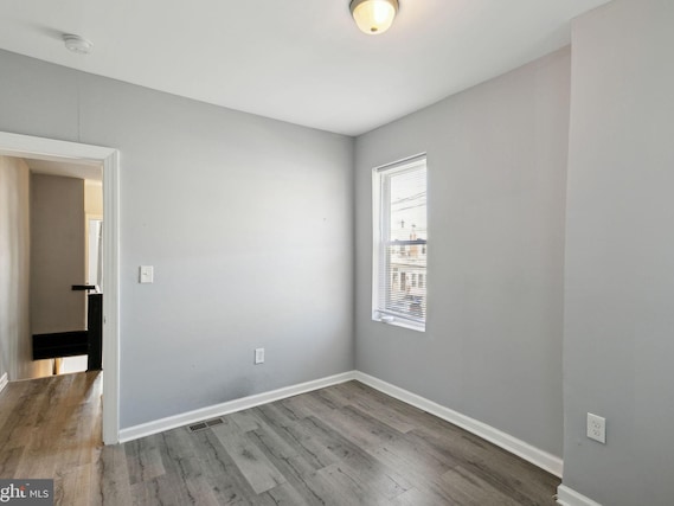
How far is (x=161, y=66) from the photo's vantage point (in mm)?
2370

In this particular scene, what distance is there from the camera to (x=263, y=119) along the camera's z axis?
3207 mm

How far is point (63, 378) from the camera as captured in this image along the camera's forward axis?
3.80m

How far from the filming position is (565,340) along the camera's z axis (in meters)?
1.87

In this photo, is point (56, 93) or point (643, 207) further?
point (56, 93)

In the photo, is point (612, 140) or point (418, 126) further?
point (418, 126)

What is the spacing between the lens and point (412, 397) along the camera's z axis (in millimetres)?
3094

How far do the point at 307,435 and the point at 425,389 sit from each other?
105cm

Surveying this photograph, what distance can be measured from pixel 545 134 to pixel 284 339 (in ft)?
8.57

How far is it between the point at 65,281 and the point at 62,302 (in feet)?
1.05

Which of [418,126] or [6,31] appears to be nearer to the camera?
[6,31]

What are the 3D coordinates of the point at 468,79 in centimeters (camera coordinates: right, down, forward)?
(91, -120, 246)

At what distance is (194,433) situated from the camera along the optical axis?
106 inches

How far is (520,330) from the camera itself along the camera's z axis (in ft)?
7.52

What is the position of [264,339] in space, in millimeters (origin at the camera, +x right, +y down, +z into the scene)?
(-639, 770, 3229)

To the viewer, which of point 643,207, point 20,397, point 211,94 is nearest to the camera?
point 643,207

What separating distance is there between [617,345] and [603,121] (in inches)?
42.8

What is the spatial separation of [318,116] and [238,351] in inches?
84.8

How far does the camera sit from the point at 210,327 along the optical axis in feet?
9.70

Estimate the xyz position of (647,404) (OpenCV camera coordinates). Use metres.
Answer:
(1.40, 0.69, 1.57)

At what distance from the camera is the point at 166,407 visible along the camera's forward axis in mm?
2769

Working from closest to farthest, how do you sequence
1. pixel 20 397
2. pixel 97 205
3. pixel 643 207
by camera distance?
pixel 643 207, pixel 20 397, pixel 97 205

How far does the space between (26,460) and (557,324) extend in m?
3.37
